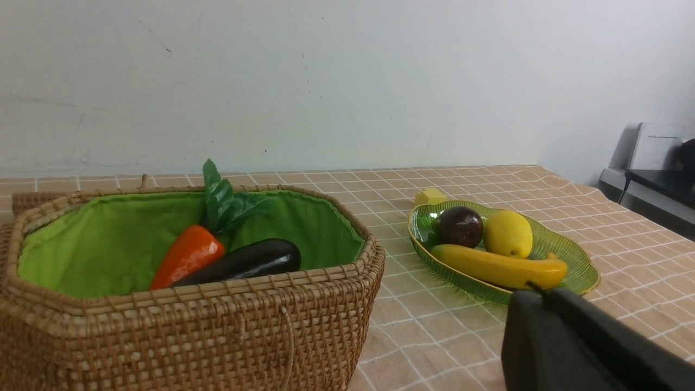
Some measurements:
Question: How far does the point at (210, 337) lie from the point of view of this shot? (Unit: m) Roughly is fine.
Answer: ~0.29 m.

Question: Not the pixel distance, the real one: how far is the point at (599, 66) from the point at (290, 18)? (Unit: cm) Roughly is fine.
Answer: ~77 cm.

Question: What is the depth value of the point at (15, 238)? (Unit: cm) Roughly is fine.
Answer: ~31 cm.

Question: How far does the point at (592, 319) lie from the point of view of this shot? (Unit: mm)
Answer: ~97 mm.

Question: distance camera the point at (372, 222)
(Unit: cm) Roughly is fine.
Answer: ~74 cm.

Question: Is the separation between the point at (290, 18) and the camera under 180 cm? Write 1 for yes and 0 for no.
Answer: 1

